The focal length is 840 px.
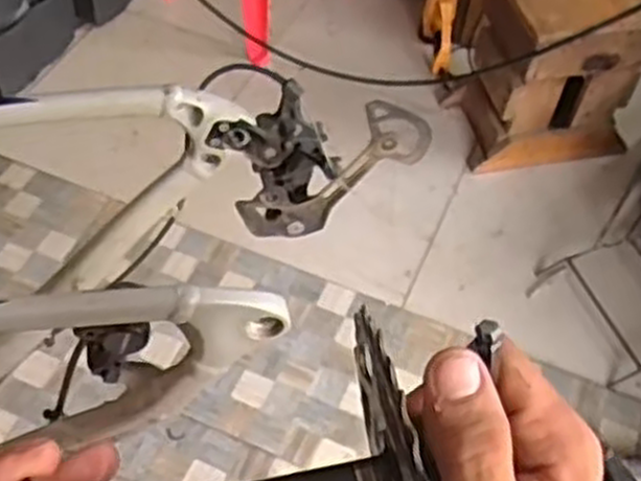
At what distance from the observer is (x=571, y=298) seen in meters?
1.760

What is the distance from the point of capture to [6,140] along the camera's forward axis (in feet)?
6.287

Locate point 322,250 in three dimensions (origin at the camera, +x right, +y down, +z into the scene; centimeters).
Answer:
(0.4, 2.1, 180.4)

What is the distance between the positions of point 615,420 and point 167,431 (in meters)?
0.829

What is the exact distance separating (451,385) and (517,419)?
4.4 cm

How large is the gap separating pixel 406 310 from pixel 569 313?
0.348 metres

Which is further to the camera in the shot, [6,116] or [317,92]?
[317,92]

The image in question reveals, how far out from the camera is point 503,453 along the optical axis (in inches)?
10.11

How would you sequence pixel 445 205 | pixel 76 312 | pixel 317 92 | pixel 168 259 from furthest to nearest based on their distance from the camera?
pixel 317 92 > pixel 445 205 > pixel 168 259 > pixel 76 312

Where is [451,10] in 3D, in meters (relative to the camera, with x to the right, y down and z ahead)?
(0.322, -0.566, 2.079)

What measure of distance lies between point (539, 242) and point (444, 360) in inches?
65.53

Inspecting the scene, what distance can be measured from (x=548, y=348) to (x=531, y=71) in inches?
22.66

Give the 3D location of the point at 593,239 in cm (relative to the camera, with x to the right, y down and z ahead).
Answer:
(58.0, -0.1, 180.3)

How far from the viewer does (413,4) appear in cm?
224.7

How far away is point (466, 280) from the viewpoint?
1793mm

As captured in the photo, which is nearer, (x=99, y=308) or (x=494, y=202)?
(x=99, y=308)

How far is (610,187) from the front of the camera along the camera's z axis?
2.019 metres

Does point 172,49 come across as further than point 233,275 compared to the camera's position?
Yes

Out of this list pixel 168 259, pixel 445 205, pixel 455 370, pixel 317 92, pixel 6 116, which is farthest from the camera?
pixel 317 92

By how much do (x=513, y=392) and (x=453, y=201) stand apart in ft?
5.385

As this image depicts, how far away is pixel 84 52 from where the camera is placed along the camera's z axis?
217.4 cm

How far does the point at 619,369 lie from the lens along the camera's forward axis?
1683 mm

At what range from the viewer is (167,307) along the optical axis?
433 mm
